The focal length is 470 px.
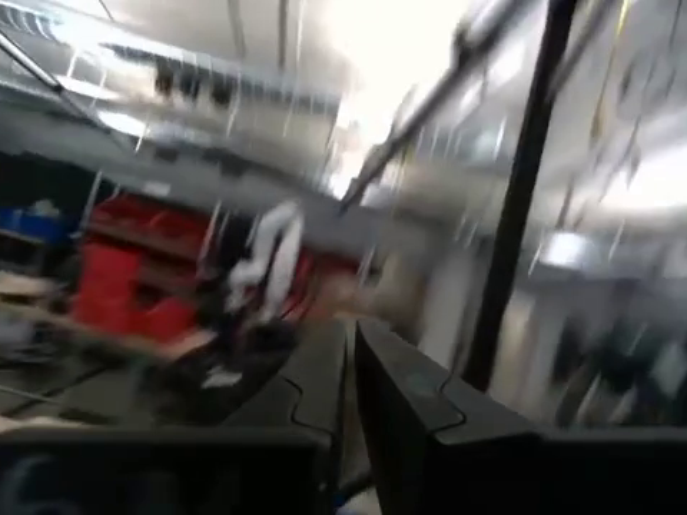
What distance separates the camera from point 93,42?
3.248m

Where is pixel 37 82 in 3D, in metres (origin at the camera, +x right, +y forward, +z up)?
(-2.536, 3.663, 1.455)

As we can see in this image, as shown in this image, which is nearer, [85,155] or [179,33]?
[179,33]

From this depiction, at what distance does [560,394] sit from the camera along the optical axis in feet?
11.081

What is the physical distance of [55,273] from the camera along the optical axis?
3496 mm

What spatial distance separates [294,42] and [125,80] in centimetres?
171.5

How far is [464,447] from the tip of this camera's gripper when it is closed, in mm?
56

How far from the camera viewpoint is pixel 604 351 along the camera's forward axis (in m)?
3.110

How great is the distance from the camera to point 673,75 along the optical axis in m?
2.177

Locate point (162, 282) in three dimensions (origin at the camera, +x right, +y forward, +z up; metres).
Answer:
(-1.358, 3.379, -0.188)

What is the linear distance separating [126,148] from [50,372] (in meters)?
1.921

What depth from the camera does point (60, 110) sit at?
12.701 feet

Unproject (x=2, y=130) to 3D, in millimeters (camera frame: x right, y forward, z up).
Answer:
(-2967, 3812, 1101)

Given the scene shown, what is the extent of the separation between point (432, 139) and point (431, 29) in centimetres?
61.8

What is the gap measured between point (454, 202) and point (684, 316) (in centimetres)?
165.5

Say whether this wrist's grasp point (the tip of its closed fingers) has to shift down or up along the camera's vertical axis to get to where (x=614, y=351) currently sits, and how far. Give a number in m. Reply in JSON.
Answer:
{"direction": "down", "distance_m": 0.578}

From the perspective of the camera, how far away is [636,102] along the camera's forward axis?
2360mm

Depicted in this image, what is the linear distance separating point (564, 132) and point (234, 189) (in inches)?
96.30

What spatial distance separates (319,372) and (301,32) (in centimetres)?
287.7

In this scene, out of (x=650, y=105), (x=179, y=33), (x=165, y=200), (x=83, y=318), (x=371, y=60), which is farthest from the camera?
(x=165, y=200)

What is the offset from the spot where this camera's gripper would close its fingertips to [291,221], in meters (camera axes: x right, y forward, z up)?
(-0.269, 2.200, 0.202)

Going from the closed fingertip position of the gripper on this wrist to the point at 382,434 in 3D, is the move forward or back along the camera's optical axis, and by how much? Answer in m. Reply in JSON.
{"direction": "back", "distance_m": 0.026}

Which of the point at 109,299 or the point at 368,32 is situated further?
the point at 368,32

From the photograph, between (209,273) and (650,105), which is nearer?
(650,105)

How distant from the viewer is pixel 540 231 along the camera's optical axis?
3.351 m

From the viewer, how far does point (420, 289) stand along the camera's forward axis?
3664mm

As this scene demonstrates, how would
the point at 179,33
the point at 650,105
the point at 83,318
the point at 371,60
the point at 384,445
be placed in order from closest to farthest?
1. the point at 384,445
2. the point at 83,318
3. the point at 650,105
4. the point at 371,60
5. the point at 179,33
